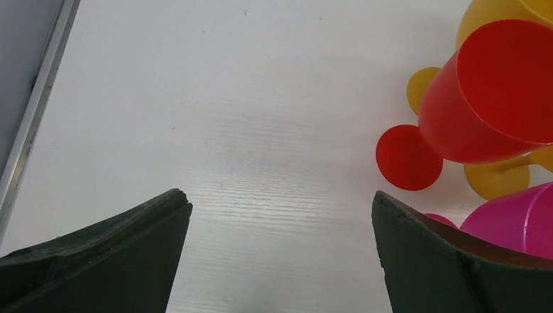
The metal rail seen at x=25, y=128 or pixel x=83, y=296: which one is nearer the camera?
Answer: Pixel x=83, y=296.
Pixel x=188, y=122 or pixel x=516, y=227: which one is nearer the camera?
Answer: Pixel x=516, y=227.
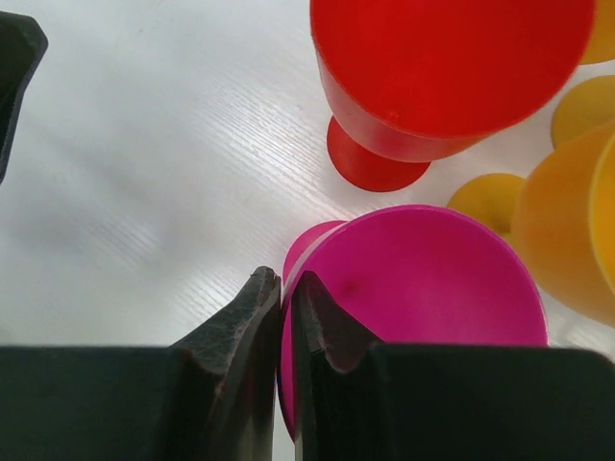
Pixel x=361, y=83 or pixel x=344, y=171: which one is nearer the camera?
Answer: Pixel x=361, y=83.
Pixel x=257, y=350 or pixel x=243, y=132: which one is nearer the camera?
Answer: Pixel x=257, y=350.
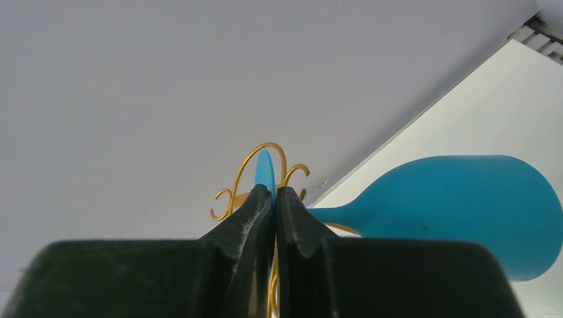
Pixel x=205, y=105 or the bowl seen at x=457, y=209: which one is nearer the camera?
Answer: The bowl seen at x=457, y=209.
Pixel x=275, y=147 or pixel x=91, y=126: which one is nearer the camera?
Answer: Pixel x=91, y=126.
